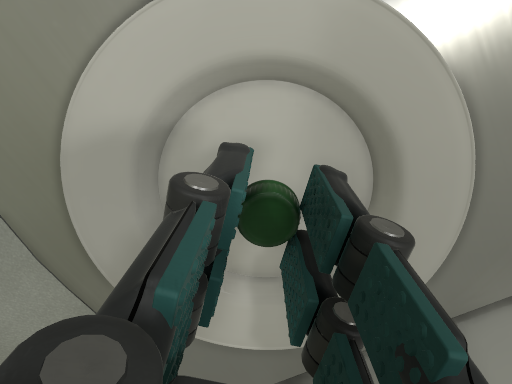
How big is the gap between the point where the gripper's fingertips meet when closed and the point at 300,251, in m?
0.01

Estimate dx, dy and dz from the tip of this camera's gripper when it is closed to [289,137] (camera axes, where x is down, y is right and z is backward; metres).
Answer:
(-0.045, 0.014, -0.062)

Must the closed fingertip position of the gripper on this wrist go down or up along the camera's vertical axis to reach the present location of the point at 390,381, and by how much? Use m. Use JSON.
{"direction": "down", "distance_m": 0.021}

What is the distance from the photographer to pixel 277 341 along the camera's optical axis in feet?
0.75

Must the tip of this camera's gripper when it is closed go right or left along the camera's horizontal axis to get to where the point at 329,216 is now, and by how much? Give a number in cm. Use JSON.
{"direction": "right", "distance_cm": 1.8}

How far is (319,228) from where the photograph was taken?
111 mm

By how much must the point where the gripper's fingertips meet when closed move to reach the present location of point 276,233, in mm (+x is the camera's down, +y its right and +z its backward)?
(2, 4, -10)

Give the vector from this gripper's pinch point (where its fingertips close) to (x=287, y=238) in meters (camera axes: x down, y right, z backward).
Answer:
(0.004, 0.008, -0.011)

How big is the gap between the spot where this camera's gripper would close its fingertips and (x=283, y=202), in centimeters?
1.3

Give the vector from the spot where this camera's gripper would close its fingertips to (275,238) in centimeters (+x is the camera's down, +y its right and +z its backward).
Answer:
(0.4, 0.3, -1.1)

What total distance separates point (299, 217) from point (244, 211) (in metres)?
0.02

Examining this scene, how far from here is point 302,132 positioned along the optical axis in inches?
7.44

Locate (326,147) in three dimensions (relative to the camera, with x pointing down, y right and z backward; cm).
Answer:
(-2.5, 4.0, -19.2)

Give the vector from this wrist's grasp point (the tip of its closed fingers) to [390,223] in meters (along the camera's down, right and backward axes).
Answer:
(-0.006, 0.032, 0.035)

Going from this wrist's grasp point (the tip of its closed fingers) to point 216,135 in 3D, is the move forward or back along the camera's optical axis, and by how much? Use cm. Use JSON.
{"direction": "forward", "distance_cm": 6.2}

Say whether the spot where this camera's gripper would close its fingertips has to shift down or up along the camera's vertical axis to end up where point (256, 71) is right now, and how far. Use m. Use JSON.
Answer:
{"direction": "up", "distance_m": 0.075}

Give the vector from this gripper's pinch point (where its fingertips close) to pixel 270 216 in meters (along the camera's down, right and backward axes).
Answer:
(-0.005, 0.001, -0.007)

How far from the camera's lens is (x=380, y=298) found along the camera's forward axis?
0.08m

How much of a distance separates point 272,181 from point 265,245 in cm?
2.6
